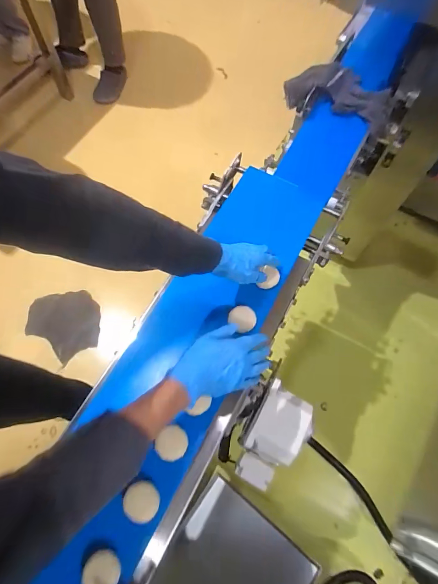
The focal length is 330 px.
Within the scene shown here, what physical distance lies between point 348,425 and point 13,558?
1.153 meters

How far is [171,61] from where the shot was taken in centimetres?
226.8

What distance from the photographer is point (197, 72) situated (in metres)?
2.306

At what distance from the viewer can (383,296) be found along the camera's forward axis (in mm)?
1399

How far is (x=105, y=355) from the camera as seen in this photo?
51.82 inches

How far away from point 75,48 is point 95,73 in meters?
0.203

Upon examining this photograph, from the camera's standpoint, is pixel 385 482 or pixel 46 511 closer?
pixel 46 511

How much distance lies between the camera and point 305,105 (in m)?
0.852

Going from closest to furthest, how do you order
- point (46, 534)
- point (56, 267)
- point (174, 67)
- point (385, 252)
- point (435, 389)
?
point (46, 534) → point (435, 389) → point (385, 252) → point (56, 267) → point (174, 67)

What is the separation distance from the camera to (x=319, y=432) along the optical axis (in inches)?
45.79

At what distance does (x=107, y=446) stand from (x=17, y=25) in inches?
105.96

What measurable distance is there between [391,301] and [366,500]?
0.762m

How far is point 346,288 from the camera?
1402 mm

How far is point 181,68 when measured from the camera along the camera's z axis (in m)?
2.306

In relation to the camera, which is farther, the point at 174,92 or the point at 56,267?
the point at 174,92

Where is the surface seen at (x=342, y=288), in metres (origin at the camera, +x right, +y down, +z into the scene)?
(0.521, -0.015, 1.395)

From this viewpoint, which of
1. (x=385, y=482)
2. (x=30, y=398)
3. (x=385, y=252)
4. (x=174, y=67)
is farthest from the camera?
(x=174, y=67)

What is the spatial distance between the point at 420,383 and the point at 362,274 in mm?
481

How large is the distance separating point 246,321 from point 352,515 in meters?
0.928

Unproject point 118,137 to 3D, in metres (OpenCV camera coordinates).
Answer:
(-0.561, -0.857, 1.840)

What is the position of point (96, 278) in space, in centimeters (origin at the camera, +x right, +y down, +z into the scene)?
(-63.8, -6.9, 171.4)

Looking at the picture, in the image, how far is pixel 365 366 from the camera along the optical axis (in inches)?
50.51

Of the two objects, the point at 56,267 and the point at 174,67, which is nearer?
the point at 56,267
